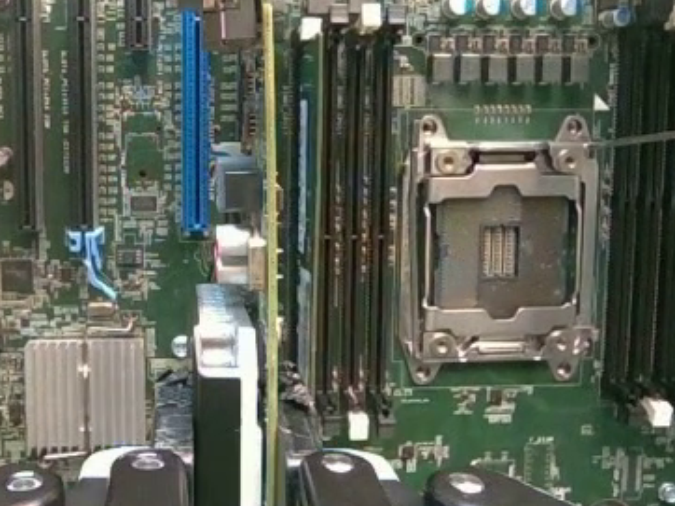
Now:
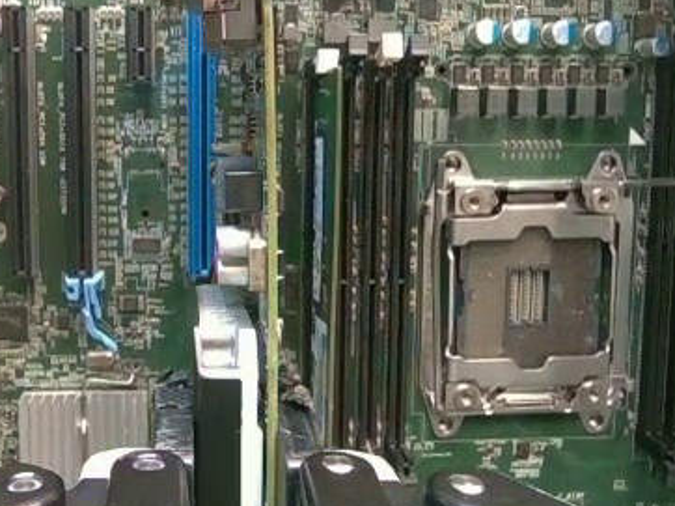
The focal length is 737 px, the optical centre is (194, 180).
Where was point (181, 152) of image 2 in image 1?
[176, 116]
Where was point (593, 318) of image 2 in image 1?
[561, 272]
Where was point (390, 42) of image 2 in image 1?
[369, 11]
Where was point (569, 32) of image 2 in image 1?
[537, 4]
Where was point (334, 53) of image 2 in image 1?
[317, 21]
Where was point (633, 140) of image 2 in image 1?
[597, 106]
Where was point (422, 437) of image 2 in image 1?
[401, 384]
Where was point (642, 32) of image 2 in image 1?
[605, 4]
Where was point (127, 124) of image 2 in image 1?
[126, 89]
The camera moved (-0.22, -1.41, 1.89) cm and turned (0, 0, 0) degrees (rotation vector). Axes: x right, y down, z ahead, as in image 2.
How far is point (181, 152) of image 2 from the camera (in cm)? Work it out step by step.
In image 1: (176, 116)
Lens distortion: small
Without the rotation = (176, 116) rotated by (0, 0, 0) degrees = (176, 116)
Shift in y = 116 - 152 = -36 px
Pixels from centre = 116 - 180 = -64 px
Depth = (focal length * move down - pixels from centre * move ahead) / shift = (737 * (-1.41) - (-64) * 1.89) / (-36) = (-1039.17 - (-120.96)) / (-36) = -918.21 / (-36) = 25.5 cm
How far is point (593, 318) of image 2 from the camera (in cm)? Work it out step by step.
In image 1: (561, 272)
Lens distortion: small
Without the rotation = (561, 272) rotated by (0, 0, 0) degrees = (561, 272)
Shift in y = 272 - 318 = -46 px
Pixels from centre = 272 - 180 = 92 px
Depth = (focal length * move down - pixels from centre * move ahead) / shift = (737 * (-1.41) - 92 * 1.89) / (-46) = (-1039.17 - 173.88) / (-46) = -1213.05 / (-46) = 26.4 cm
